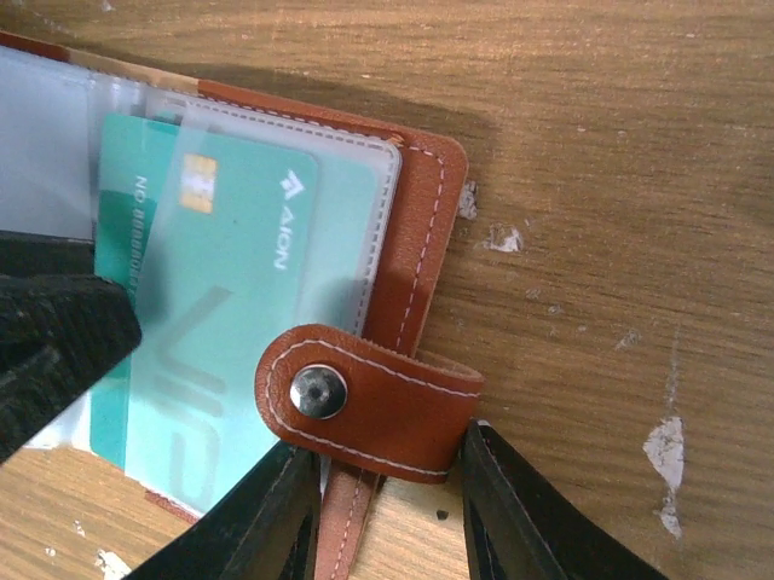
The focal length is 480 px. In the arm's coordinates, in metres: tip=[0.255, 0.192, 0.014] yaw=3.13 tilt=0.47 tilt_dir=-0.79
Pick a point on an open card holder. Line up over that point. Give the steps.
Open card holder: at (423, 231)
Spot straight below the gripper: (391, 454)
Error right in the image ~ 0.007 m
Error up in the image ~ 0.045 m
Image right, in the arm's axes = (cos(yaw), sin(yaw)) = (cos(3.13), sin(3.13)) = (-1.000, 0.012)
Image up, in the arm's axes = (-sin(yaw), cos(yaw)) = (-0.012, -1.000)
Move = error right * image right + error up * image up = 0.007 * (-1.000, 0.012) + 0.045 * (-0.012, -1.000) = (-0.008, -0.045) m
Goal = tip + move = (0.255, 0.192) + (-0.008, -0.045) = (0.247, 0.147) m
Length of the move = sqrt((-0.008)**2 + (-0.045)**2) = 0.046 m
Lined up already (within 0.02 m)? 0.046 >= 0.02, so no
